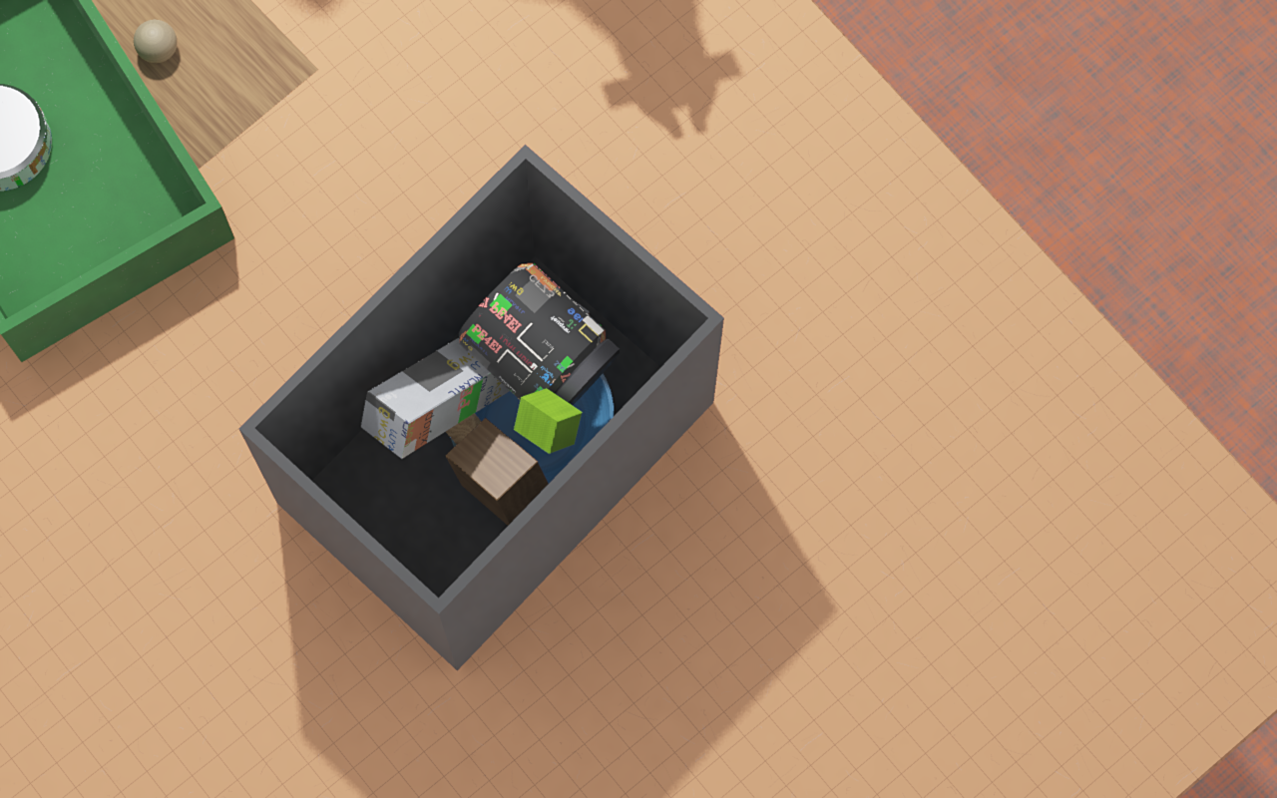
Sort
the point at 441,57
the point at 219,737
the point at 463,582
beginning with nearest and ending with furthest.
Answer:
the point at 463,582 < the point at 219,737 < the point at 441,57

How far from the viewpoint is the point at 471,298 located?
6.888 ft

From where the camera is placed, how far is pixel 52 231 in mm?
2161

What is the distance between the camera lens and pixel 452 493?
2101 mm

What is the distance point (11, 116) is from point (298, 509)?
42.9 cm

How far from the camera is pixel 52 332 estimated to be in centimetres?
211.6

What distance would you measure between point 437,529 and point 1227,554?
0.63 metres

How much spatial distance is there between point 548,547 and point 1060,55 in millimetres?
1397

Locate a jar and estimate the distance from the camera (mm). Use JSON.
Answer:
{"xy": [537, 337], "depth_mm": 1952}

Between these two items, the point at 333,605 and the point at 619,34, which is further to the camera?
the point at 619,34

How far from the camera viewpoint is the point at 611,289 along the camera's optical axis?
2.06 metres

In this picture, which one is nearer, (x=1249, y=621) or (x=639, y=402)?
(x=639, y=402)

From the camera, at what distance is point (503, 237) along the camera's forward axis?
2.05m

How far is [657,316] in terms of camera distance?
2.02 m

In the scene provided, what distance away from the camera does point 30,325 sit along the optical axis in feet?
6.82

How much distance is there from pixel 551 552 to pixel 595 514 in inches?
2.17

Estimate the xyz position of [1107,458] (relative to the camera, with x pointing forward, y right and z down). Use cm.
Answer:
(211.7, 37.8, 4.8)

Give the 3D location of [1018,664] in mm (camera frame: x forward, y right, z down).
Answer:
(2069, 299, 209)
